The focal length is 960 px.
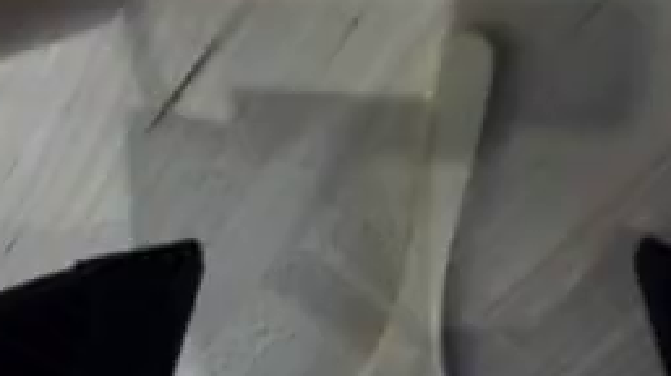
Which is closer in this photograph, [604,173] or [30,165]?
[604,173]

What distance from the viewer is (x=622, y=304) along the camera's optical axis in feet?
0.72

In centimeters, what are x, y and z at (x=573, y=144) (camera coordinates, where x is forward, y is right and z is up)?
(21.0, 5.3, 1.0)

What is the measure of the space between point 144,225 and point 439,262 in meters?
0.08

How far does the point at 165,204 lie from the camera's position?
243 millimetres

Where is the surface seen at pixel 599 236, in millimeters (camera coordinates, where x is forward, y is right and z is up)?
(215, 61, -11)

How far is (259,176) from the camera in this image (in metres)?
0.23

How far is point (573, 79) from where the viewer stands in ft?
0.68

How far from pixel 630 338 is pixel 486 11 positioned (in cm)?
8.4

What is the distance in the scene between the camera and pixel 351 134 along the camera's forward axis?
224 millimetres

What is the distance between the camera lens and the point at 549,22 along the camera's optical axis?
20.3 centimetres

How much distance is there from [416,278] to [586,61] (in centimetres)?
6.4

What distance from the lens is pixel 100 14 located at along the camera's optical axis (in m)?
0.22

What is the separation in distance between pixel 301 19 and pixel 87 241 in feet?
0.28

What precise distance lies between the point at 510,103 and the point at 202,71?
7.3cm

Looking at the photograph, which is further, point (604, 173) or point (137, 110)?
point (137, 110)

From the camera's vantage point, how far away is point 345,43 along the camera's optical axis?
8.54 inches

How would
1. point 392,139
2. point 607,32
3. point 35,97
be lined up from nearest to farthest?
point 607,32, point 392,139, point 35,97

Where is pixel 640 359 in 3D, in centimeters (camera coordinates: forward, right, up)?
(22.2, 7.3, -4.1)

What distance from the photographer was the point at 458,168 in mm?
216

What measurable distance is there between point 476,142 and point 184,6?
0.07 m

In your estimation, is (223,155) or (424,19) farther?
(223,155)

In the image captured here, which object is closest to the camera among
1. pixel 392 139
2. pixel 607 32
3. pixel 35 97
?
pixel 607 32
